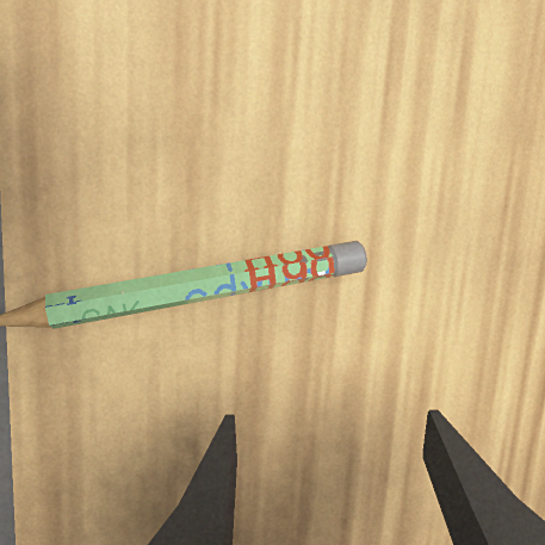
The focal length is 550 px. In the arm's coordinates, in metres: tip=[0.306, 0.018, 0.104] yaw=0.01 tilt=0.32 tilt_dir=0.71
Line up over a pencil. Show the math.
Pencil: at (185, 286)
Spot straight below the gripper: (288, 376)
Gap right in the picture ≈ -0.030 m
Gap up in the picture ≈ 0.032 m
Picture right, in the arm's axes = (cos(yaw), sin(yaw)) = (cos(0.01), sin(0.01)) = (1.000, 0.010)
Picture up, in the arm's axes = (-sin(yaw), cos(yaw)) = (-0.010, 1.000)
Move = gap right * picture right + gap up * picture up = -0.030 * (1.000, 0.010) + 0.032 * (-0.010, 1.000) = (-0.030, 0.032) m
Goal = tip + move = (0.306, 0.018) + (-0.030, 0.032) = (0.276, 0.050) m
Length of the move = sqrt((-0.030)^2 + 0.032^2) = 0.044 m
Lined up before moving (within 0.02 m)? 0.044 >= 0.02, so no
